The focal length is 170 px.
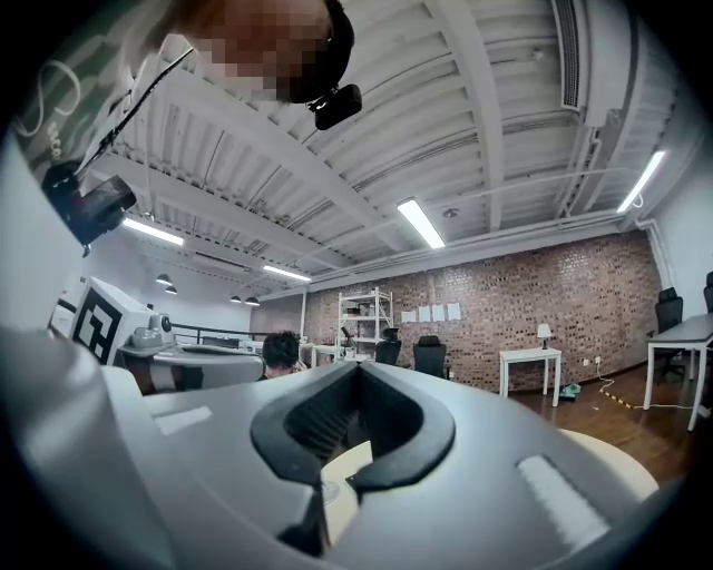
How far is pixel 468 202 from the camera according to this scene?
2.096 metres

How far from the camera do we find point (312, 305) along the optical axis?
4983 millimetres

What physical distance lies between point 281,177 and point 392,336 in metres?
2.526

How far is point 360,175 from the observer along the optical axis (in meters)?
1.829

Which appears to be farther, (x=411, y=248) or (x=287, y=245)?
(x=411, y=248)

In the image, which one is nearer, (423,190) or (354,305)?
(423,190)

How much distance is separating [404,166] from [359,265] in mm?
2226

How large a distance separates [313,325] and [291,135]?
4.472 meters

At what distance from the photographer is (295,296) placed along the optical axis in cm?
505.3

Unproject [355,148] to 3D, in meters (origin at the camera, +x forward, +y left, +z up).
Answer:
(1.479, 0.046, 1.357)

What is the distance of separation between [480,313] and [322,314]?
12.413 ft

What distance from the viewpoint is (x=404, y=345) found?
3114 mm

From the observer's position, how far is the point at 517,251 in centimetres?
221.9

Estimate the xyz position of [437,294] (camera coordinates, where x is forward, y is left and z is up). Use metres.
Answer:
(2.985, -1.425, -0.251)

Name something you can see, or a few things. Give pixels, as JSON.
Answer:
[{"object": "tabletop", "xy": [341, 467]}]

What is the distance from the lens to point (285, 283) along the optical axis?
515.2cm

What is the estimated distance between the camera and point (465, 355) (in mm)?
2436

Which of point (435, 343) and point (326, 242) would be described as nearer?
point (435, 343)
